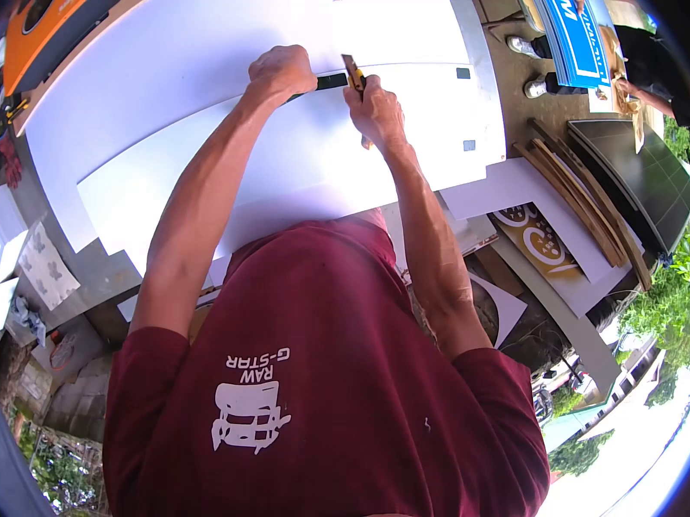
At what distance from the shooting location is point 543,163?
113.3cm

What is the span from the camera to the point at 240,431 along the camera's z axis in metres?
0.152

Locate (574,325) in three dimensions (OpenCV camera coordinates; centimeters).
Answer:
(91.4, 25.0, 72.0)

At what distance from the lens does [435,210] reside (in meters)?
0.333

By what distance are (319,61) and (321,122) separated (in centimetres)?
11.6

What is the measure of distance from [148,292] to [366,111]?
0.335 meters

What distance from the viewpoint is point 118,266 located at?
48.3cm

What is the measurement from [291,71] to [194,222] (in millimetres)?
208

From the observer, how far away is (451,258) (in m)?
0.328

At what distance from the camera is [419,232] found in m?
0.338

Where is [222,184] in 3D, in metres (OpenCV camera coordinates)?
(-0.124, -0.077, 0.244)

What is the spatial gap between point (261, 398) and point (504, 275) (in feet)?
3.760

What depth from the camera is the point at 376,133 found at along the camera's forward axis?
1.053ft

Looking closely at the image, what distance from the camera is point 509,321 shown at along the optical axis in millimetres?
879

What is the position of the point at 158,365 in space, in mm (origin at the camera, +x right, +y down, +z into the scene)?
(-143, 83, 155)

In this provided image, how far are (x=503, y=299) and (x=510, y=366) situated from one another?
85.3 cm

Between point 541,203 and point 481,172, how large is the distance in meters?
0.932

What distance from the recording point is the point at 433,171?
19.27 inches
